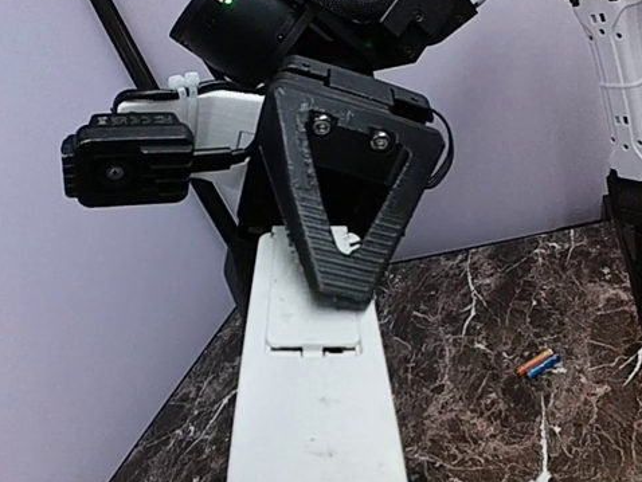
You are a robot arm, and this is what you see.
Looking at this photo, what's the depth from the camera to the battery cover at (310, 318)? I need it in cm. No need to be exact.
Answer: 12
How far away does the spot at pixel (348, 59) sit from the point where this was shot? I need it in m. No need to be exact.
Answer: 0.25
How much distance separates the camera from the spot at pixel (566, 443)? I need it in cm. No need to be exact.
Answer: 36
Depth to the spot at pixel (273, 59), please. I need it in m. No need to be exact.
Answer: 0.23
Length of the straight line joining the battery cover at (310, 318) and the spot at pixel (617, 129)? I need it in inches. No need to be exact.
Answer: 17
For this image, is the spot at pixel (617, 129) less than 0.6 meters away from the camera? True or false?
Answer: True.
